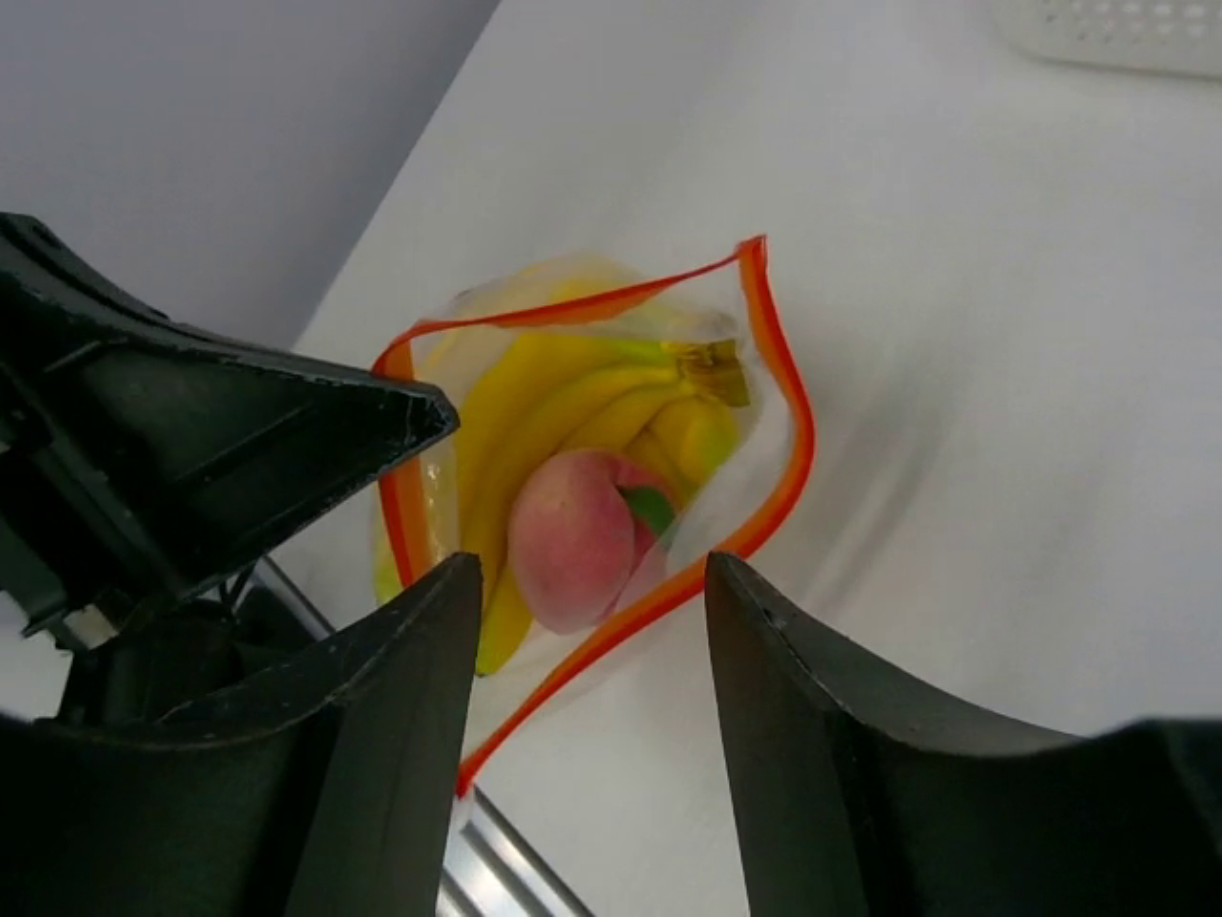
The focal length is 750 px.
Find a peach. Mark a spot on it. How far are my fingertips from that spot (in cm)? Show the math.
Where the fingertips would meet: pixel (592, 566), depth ≈ 14.9 cm
Peach: pixel (579, 543), depth ≈ 28.4 cm
Ahead = object depth - fingertip depth = 28.4 - 14.9 = 13.5 cm
Right of the fingertips ≈ -0.8 cm
Down from the fingertips ≈ 1.0 cm
Total distance = √(ahead² + right² + down²) = √(13.5² + (-0.8)² + 1.0²) = 13.6 cm
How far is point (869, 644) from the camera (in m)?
0.334
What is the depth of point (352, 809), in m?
0.074
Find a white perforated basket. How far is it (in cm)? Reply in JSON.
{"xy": [1173, 37], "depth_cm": 31.1}
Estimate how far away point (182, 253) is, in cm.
61.9
